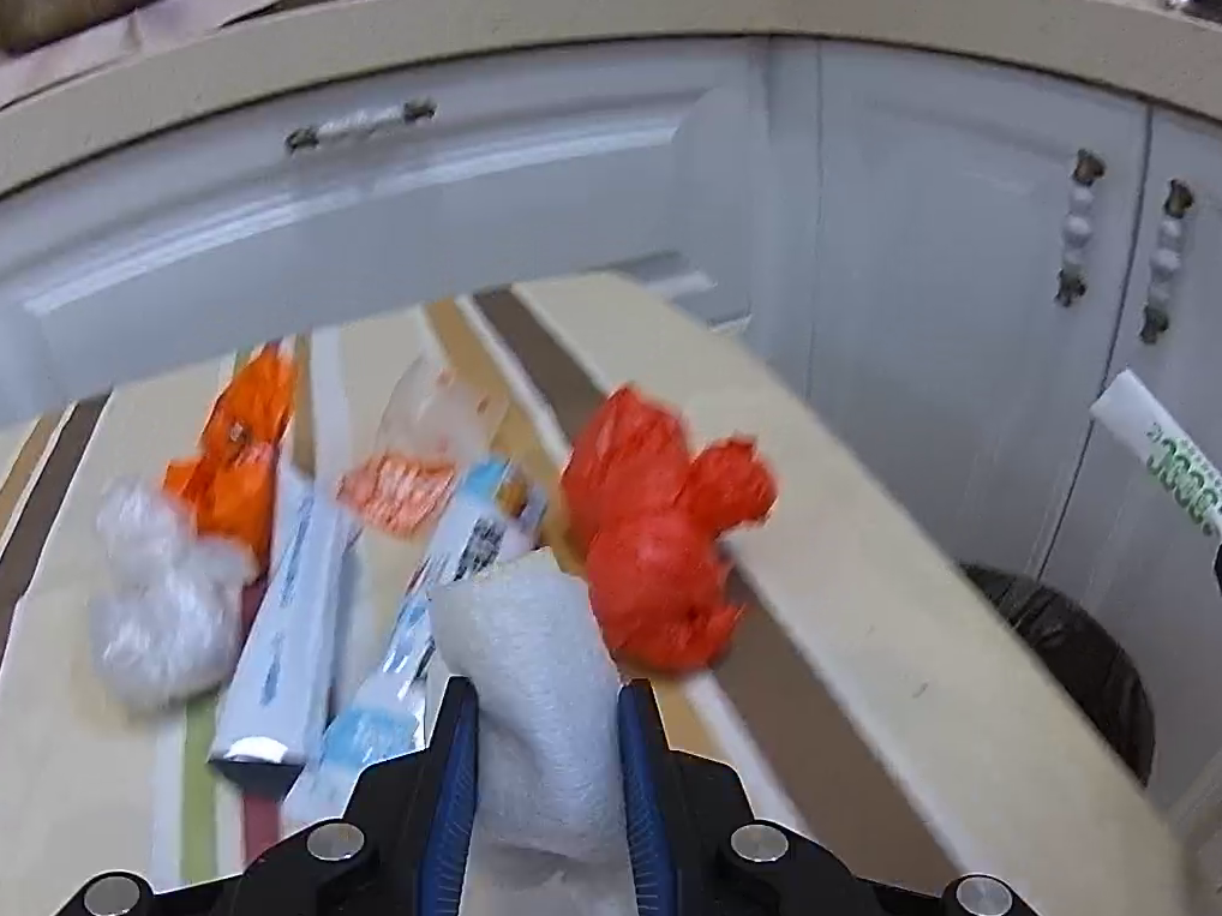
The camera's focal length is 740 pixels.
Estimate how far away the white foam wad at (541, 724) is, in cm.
12.5
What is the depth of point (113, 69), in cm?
38.5
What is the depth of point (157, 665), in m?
0.203
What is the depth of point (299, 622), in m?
0.205
